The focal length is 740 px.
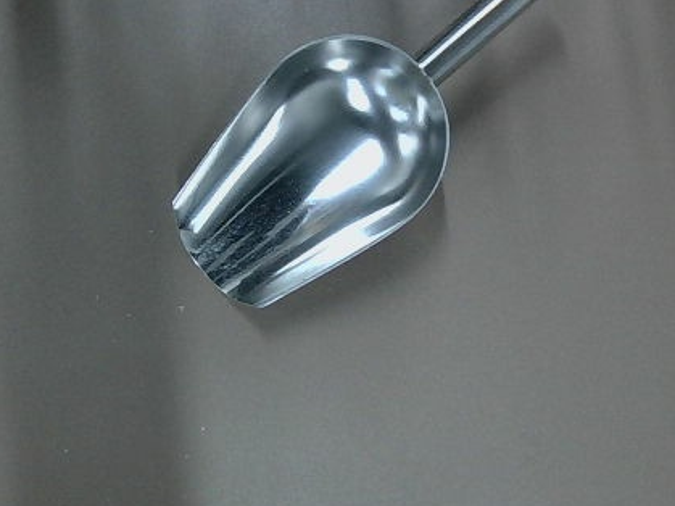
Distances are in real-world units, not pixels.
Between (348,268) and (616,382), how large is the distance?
0.150m

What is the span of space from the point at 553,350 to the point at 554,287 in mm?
33

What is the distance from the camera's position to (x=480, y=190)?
15.34 inches

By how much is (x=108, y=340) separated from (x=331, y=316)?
0.375 ft

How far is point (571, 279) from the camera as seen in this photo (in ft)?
1.275

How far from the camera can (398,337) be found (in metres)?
0.384

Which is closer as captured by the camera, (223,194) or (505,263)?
(223,194)

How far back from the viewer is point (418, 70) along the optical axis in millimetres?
344

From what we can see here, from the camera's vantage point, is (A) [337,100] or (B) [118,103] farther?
(B) [118,103]

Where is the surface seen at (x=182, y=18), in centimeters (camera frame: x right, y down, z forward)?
(-8.1, -12.3, 38.9)

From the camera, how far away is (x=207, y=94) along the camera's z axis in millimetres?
388

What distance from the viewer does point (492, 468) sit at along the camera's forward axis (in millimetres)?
382

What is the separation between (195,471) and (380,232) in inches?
6.06

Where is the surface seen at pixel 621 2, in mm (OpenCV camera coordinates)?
(151, -133, 397)

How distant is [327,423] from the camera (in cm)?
38.1

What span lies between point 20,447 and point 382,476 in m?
0.184

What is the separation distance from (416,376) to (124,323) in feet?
0.499

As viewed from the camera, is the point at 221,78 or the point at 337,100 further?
the point at 221,78

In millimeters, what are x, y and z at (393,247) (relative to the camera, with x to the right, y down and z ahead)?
(29, -3, 387)

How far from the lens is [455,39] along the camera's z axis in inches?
13.66

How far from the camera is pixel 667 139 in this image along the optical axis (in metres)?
0.394
